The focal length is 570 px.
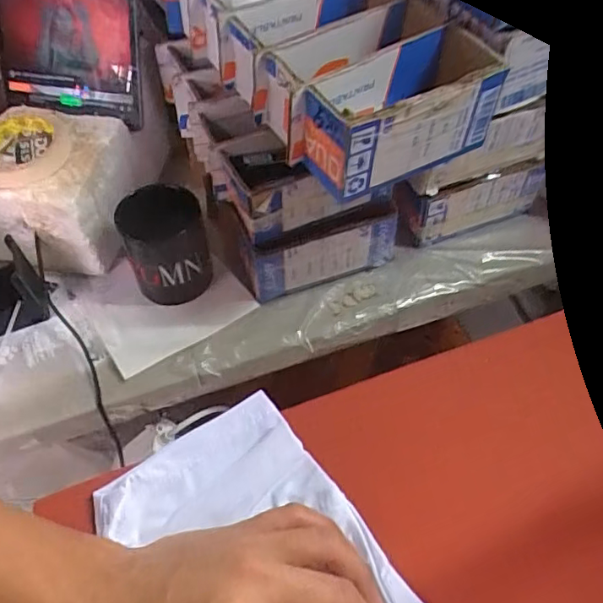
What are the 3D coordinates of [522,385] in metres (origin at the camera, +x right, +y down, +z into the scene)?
(0.147, 0.056, 0.377)

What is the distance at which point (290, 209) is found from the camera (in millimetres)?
522

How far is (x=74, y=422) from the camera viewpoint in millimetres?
529

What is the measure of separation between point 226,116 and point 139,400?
0.29m

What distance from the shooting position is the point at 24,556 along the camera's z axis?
0.27m

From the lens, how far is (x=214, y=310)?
59.5 cm

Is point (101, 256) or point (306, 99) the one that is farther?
point (101, 256)

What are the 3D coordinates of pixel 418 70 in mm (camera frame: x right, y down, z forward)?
(101, -199, 489)

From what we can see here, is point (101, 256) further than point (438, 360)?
Yes

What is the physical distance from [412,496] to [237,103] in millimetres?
391

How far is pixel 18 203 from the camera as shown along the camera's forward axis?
554 millimetres

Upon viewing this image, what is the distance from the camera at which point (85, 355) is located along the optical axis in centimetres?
56.1

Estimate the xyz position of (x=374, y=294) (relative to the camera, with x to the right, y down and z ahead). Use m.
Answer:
(0.077, -0.008, 0.602)

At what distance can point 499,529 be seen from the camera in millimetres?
330

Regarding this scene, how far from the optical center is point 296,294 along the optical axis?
0.60m

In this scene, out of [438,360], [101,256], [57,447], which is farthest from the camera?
[101,256]

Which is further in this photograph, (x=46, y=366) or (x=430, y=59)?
(x=46, y=366)

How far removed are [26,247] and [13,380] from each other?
0.15 m

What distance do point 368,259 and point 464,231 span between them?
131 mm

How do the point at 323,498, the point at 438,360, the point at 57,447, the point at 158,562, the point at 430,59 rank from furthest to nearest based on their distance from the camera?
the point at 57,447 > the point at 430,59 > the point at 438,360 > the point at 323,498 > the point at 158,562

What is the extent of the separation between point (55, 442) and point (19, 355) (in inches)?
3.77

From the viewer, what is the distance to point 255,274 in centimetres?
57.1

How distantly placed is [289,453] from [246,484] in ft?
0.11
